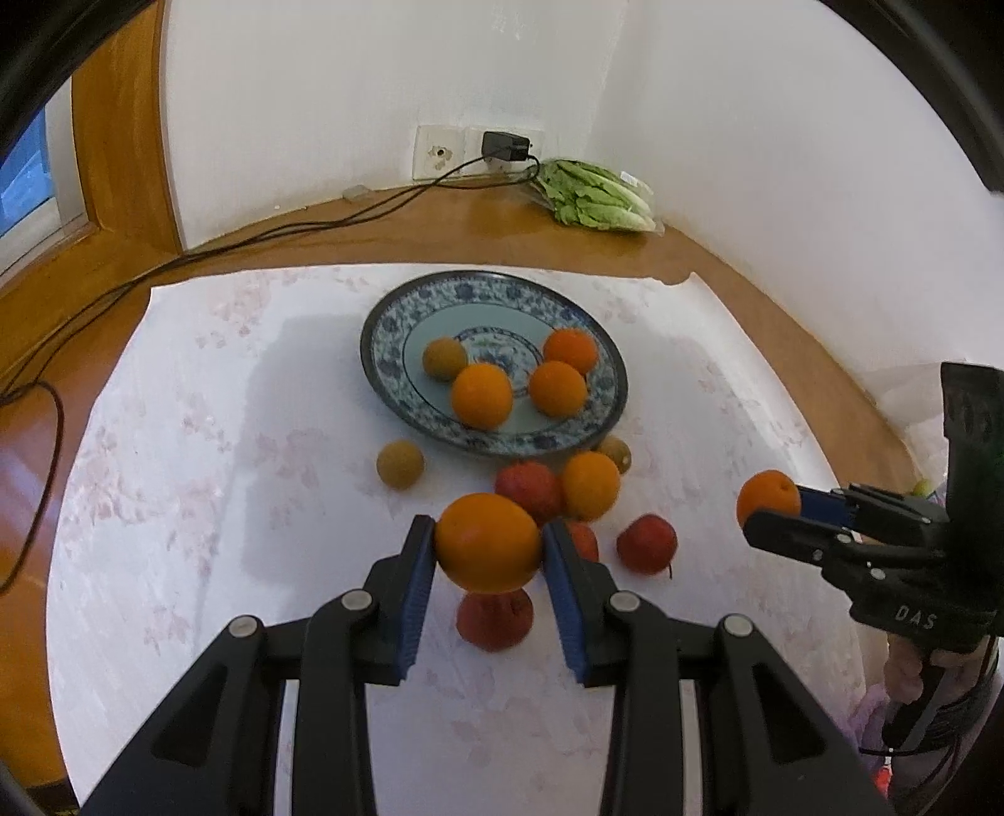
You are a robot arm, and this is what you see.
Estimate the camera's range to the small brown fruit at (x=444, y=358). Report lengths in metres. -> 0.219
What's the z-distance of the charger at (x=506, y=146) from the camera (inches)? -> 17.6
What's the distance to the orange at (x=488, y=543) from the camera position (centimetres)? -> 10.4
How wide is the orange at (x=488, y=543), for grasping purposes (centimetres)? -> 3.1
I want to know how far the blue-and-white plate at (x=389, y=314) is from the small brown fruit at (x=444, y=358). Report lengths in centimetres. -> 6.2
